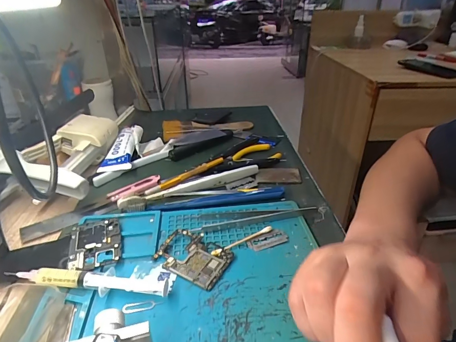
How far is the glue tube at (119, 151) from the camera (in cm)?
46.3
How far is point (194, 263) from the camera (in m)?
0.286
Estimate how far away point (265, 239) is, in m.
0.306
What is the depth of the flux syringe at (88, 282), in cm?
25.9
